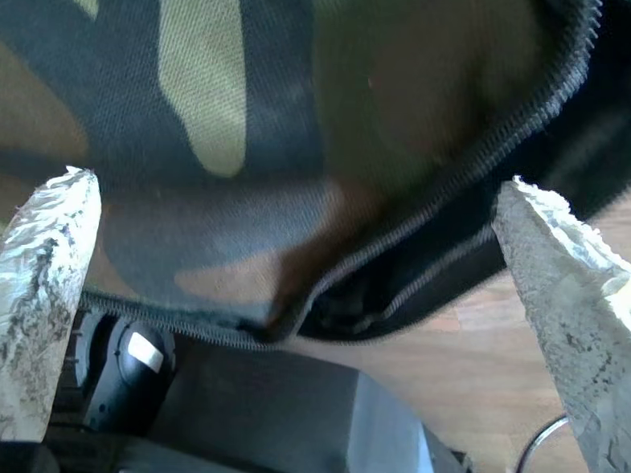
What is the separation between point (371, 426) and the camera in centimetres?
50.3

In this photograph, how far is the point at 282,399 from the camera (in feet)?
1.60

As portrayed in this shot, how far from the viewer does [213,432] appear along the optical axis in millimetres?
453

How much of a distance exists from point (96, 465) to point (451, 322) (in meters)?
0.33

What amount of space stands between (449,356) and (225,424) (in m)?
0.24

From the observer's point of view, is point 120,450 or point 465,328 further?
point 465,328

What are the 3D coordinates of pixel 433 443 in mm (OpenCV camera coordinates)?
(134, 240, 624)

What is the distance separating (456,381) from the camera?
0.60 meters

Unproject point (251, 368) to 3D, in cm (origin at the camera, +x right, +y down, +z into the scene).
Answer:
(-6.5, 13.0, 51.0)

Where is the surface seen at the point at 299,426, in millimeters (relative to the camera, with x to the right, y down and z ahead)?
(-16, 170, 467)

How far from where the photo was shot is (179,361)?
1.795 ft

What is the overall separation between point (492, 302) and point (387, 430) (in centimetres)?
16.4

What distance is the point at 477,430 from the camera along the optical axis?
27.78 inches

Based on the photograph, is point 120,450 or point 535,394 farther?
point 535,394

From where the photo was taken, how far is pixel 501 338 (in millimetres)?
519

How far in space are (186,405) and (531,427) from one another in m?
0.44

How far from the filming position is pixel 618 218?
0.37 metres

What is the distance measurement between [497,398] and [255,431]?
12.18 inches

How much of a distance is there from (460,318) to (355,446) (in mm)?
150

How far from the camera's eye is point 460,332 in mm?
517
